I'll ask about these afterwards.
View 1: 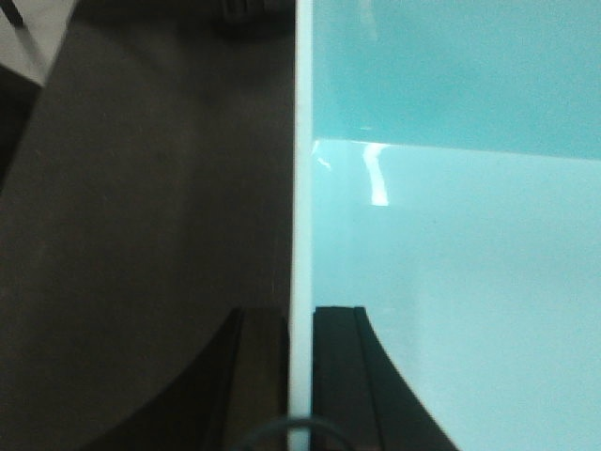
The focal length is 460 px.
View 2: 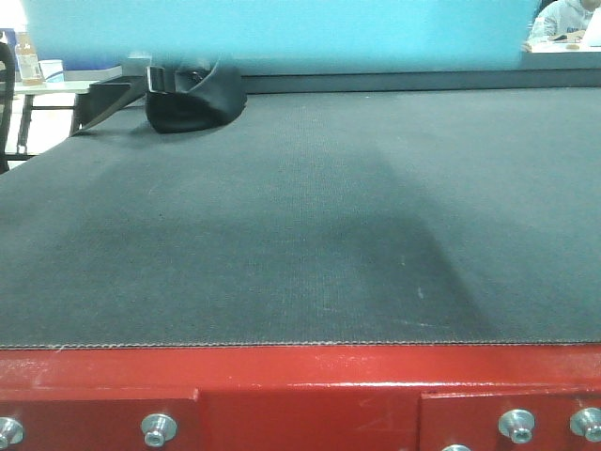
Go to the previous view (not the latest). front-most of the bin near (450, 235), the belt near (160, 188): the bin
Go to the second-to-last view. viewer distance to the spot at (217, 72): 52.7 centimeters
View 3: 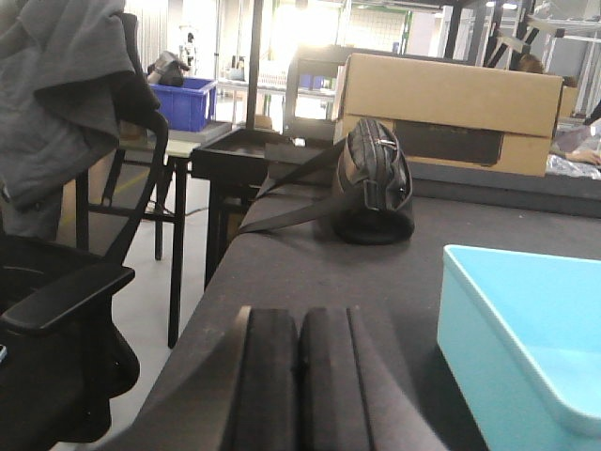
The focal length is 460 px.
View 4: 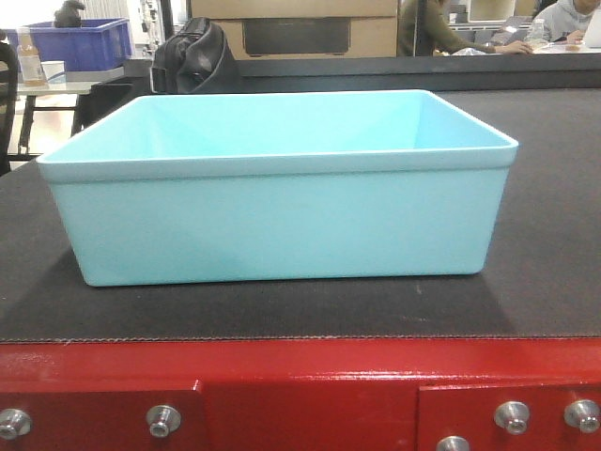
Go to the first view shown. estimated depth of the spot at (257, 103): 51.3 centimeters
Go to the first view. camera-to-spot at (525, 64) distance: 20.3 centimeters
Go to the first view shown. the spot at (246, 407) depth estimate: 7.9 centimeters
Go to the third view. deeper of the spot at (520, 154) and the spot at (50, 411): the spot at (520, 154)
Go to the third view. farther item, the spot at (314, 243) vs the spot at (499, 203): the spot at (499, 203)
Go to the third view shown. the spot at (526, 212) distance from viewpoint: 96.5 centimeters
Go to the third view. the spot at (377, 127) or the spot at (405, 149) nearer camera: the spot at (377, 127)
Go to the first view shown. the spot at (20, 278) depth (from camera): 41.3 centimeters
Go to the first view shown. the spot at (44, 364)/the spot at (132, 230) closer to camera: the spot at (44, 364)
